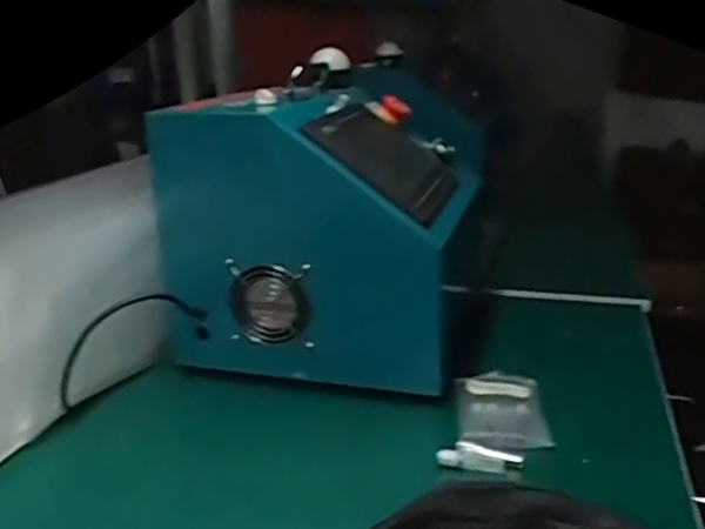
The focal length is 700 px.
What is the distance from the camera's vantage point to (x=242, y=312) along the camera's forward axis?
27.72 inches

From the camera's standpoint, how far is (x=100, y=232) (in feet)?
2.15

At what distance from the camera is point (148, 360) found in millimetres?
739

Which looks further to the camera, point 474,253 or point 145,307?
point 474,253

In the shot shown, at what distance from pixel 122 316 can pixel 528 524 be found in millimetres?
461

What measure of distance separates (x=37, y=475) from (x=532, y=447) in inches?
17.21

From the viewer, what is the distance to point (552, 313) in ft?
3.02

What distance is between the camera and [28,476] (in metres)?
0.61

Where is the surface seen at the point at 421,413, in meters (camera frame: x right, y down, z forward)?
(0.066, 0.143, 0.672)

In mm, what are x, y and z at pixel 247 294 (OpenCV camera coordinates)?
(-105, 30, 698)

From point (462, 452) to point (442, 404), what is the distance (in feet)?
0.28

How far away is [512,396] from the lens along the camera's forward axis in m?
0.66

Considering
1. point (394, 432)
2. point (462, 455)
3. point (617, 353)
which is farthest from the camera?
point (617, 353)

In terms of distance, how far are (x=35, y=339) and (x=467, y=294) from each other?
0.53m

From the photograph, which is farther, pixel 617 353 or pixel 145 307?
pixel 617 353

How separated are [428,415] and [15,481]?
371mm

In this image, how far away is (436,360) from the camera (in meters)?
0.66

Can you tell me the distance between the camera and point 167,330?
73.5 cm

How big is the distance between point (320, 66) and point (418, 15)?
33.15 inches

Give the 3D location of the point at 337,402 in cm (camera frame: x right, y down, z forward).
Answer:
(-1.5, 13.8, 70.2)

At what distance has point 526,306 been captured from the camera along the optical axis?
95.0 cm

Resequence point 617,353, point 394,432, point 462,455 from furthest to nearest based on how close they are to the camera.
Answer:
point 617,353, point 394,432, point 462,455
